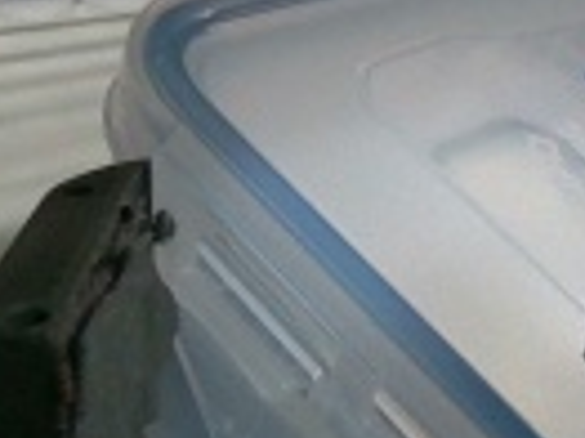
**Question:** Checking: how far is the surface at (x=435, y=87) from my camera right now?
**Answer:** In this image, the depth of the surface at (x=435, y=87) is roughly 6 inches.

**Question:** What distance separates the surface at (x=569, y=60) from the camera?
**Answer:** The surface at (x=569, y=60) has a depth from the camera of 6 inches.

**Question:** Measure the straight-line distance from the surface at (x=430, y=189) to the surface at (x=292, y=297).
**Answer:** The straight-line distance between the surface at (x=430, y=189) and the surface at (x=292, y=297) is 1 inch.

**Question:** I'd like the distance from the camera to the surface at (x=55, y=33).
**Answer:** From where the picture was taken, the surface at (x=55, y=33) is about 9 inches away.

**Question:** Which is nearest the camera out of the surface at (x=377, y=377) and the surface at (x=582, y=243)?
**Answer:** Between the surface at (x=582, y=243) and the surface at (x=377, y=377), the nearer to the camera turns out to be the surface at (x=377, y=377).

